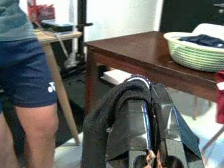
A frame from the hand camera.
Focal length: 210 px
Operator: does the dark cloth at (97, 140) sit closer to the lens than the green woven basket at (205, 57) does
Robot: Yes
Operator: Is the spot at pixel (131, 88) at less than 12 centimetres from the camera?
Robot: Yes
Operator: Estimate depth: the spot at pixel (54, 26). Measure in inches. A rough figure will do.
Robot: 35 inches
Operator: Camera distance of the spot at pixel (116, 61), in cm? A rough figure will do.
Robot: 78 centimetres
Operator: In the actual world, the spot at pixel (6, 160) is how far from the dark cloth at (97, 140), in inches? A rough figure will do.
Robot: 27 inches
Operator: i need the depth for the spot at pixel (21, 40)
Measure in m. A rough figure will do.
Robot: 0.59 metres
